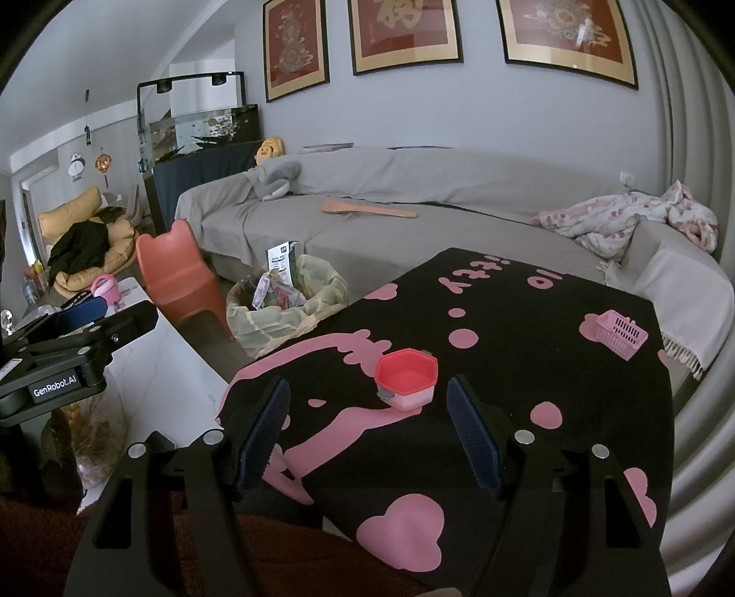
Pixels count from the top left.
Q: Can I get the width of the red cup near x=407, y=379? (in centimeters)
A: Approximately 6.4 cm.
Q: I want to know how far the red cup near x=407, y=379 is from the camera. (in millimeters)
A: Roughly 290 mm.
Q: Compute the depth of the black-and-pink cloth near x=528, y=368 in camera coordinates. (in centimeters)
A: Somewhere near 30.9 cm.
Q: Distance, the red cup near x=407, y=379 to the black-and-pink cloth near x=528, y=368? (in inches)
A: Roughly 6.3 in.
